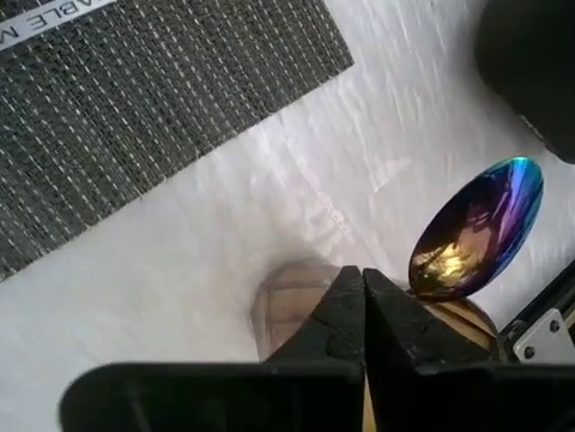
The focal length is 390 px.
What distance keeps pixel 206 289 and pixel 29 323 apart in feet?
0.28

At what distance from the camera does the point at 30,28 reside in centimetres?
18.9

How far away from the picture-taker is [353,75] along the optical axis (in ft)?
0.79

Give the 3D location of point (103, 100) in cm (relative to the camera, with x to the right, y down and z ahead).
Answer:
(-9.0, -5.7, 20.1)

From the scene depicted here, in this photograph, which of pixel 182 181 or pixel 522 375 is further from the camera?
pixel 182 181

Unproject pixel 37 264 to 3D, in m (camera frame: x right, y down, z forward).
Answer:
(-0.121, 0.024, 0.199)

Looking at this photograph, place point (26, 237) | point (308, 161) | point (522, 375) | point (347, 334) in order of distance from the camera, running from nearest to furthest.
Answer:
point (522, 375) < point (347, 334) < point (26, 237) < point (308, 161)

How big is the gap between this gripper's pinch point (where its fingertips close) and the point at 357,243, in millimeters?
146

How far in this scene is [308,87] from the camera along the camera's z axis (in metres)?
0.23

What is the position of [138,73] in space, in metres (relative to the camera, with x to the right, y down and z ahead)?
(-0.075, -0.072, 0.204)

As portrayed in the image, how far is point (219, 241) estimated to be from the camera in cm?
22.5

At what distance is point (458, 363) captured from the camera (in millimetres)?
55

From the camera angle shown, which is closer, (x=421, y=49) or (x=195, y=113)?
(x=195, y=113)

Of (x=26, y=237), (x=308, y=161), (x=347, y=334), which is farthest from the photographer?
(x=308, y=161)

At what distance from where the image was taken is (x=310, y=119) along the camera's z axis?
9.24 inches

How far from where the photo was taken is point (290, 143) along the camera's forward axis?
0.23 m

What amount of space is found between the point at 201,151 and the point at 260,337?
115 millimetres

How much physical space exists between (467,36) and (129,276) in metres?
0.27

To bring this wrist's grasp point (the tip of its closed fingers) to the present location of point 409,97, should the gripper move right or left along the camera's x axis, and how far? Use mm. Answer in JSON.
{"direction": "right", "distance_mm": 61}

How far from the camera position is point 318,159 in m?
0.24

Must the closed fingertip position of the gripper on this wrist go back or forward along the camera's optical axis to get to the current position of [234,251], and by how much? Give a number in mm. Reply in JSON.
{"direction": "forward", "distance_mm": 120}

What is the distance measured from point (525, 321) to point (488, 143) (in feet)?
0.47

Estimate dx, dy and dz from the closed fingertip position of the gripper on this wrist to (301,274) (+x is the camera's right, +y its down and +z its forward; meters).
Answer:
(-0.013, 0.017, 0.133)

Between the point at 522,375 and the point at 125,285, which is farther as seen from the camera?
the point at 125,285

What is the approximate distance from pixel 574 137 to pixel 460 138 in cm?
7.3

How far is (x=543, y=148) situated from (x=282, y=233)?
0.23 meters

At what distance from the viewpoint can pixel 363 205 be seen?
250mm
